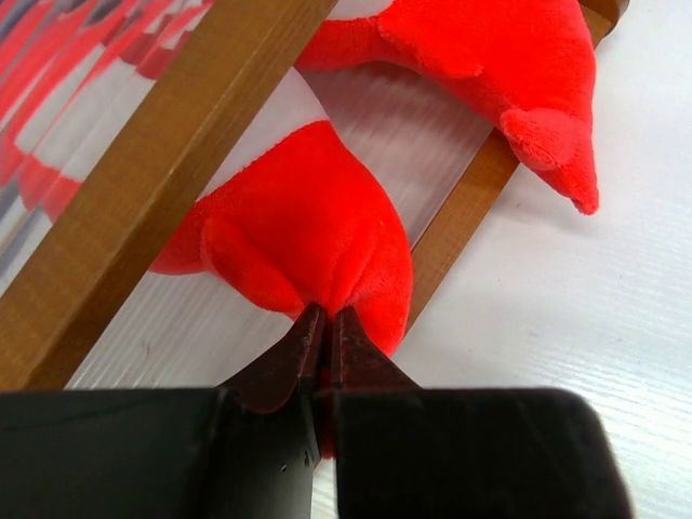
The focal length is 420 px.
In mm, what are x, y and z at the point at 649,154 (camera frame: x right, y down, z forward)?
(150, -56, 209)

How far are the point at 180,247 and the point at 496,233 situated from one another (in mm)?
153

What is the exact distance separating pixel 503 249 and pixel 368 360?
0.479ft

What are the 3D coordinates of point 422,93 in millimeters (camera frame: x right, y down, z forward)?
(41, -96, 236)

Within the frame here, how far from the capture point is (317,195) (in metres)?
0.147

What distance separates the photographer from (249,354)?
22.9 centimetres

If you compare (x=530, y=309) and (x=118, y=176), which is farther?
(x=530, y=309)

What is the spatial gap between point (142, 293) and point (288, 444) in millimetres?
219

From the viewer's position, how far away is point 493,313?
0.210 meters

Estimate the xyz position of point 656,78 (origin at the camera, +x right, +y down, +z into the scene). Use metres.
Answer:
(0.158, -0.096, 0.215)

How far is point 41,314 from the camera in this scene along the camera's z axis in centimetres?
7.6

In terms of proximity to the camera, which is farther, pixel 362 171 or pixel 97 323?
pixel 362 171

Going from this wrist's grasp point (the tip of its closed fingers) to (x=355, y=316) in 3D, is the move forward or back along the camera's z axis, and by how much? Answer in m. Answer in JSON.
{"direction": "back", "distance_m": 0.022}

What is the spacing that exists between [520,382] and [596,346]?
39mm

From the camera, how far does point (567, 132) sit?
0.490ft

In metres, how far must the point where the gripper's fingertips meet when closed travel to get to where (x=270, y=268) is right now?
0.026

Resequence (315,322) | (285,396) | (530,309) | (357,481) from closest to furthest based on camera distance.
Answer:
(357,481) → (285,396) → (315,322) → (530,309)

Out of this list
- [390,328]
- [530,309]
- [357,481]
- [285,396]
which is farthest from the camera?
[530,309]

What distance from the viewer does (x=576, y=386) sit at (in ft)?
0.647

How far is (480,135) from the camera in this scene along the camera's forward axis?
0.224 metres

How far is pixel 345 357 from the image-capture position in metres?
0.095

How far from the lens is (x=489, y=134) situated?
222 mm

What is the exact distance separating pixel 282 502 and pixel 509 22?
0.557ft

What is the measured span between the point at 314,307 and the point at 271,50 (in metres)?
0.078

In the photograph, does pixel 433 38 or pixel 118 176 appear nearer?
pixel 118 176

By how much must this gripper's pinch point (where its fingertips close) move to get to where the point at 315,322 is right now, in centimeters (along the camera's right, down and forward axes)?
(-0.4, 0.0, -2.8)

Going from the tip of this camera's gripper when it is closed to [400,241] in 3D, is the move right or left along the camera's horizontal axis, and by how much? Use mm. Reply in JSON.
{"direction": "right", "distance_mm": 25}
